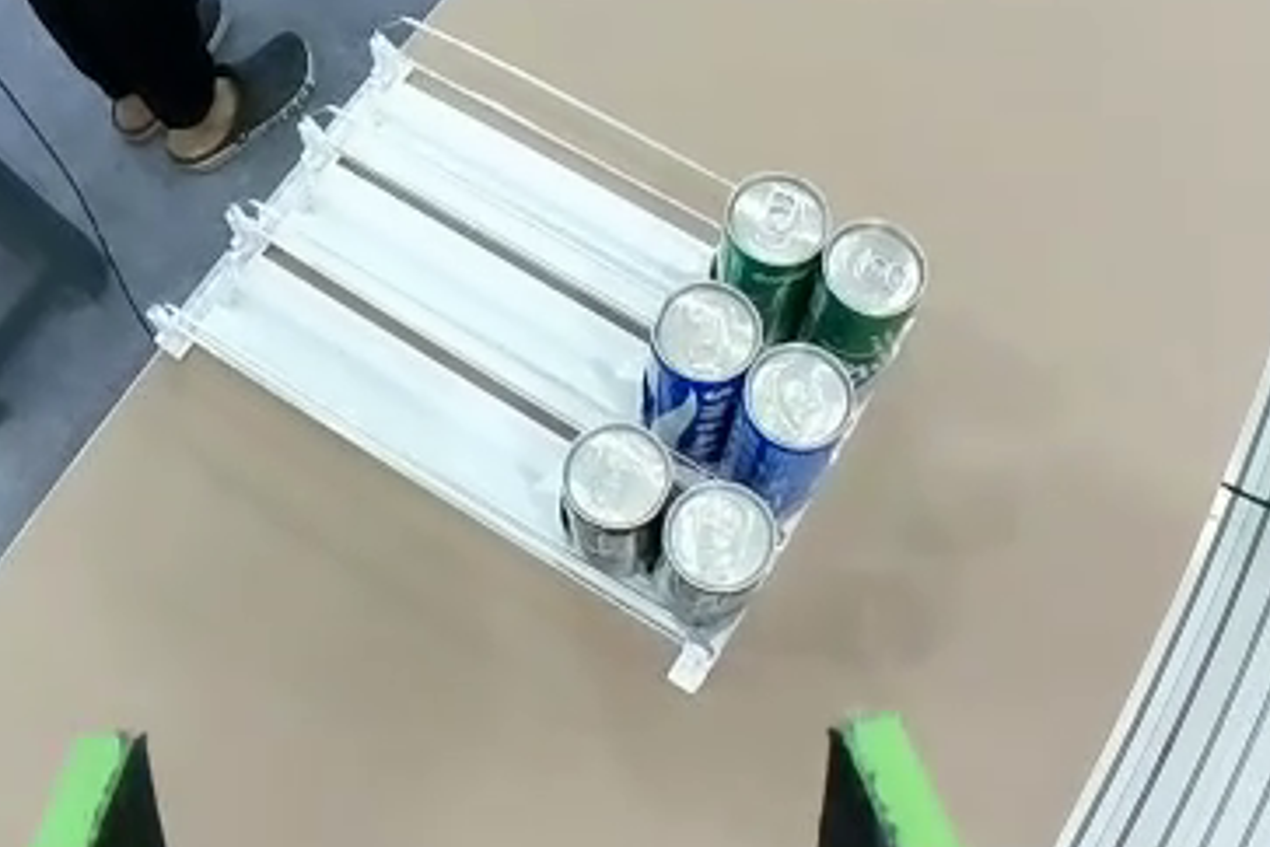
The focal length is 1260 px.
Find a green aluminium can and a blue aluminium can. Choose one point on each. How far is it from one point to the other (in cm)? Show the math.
Green aluminium can: at (774, 222), depth ≈ 59.8 cm
Blue aluminium can: at (711, 327), depth ≈ 58.0 cm
Difference across the image ≈ 6.2 cm
Depth difference = 59.8 − 58.0 = 1.8 cm
Total distance = √(difference across the image² + depth difference²) = √(6.2² + 1.8²) = 6.5 cm
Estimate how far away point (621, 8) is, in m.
0.821
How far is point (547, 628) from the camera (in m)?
0.676
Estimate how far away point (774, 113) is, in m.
0.783
